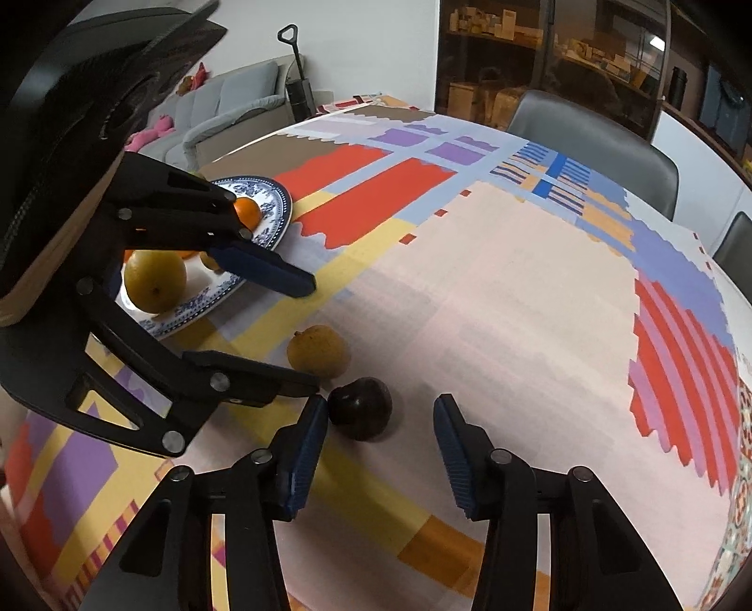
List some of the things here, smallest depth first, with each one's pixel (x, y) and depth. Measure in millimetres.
dark purple round fruit: [361, 409]; 111 mm
small brown round fruit: [155, 281]; 141 mm
blue and white plate: [206, 288]; 169 mm
cardboard box: [464, 99]; 909 mm
gray sofa: [232, 109]; 1256 mm

